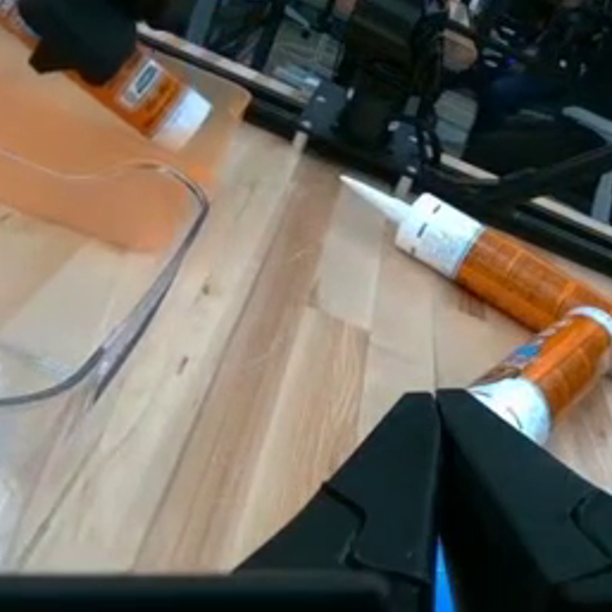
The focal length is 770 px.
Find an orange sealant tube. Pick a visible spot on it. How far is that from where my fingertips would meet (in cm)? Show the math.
Where the fingertips would meet: at (442, 430), depth ≈ 11.0 cm
Orange sealant tube: at (551, 370), depth ≈ 44.8 cm
Ahead = object depth - fingertip depth = 44.8 - 11.0 = 33.8 cm
Right of the fingertips ≈ 9.5 cm
Down from the fingertips ≈ 2.4 cm
Total distance = √(ahead² + right² + down²) = √(33.8² + 9.5² + 2.4²) = 35.2 cm
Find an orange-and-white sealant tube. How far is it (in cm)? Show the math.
Position in the image: (467, 251)
Opposite edges: (487, 300), (521, 243)
Span in pixels = √((521 - 487)² + (300 - 243)²) = 66 px
Physical span ≈ 5.4 cm
Distance from the camera = focal length × physical span / span in pixels = 770 × 5.4 / 66 = 63.0 cm
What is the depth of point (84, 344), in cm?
37.4
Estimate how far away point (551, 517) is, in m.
0.07
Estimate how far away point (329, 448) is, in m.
0.38
